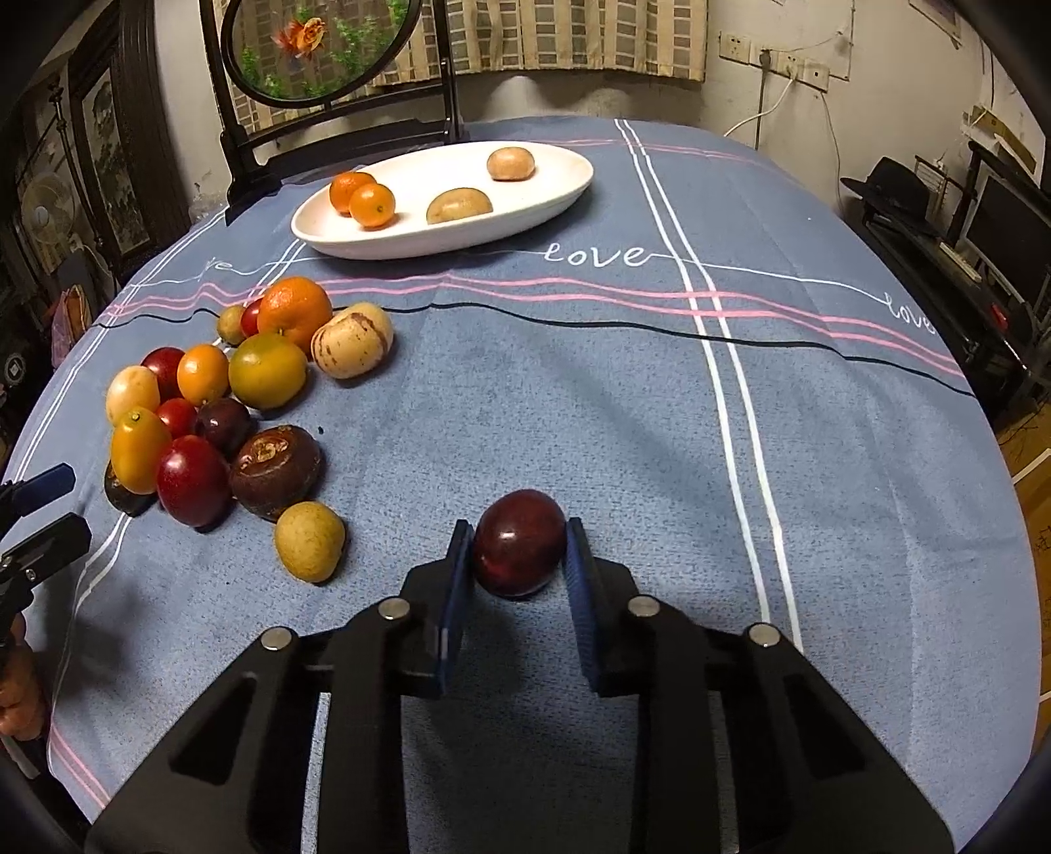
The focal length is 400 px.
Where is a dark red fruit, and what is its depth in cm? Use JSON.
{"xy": [519, 542], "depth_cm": 10.5}
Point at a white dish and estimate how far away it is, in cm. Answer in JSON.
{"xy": [394, 240], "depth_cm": 21.3}
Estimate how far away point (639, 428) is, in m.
0.154
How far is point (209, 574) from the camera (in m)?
0.124
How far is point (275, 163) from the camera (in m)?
0.424
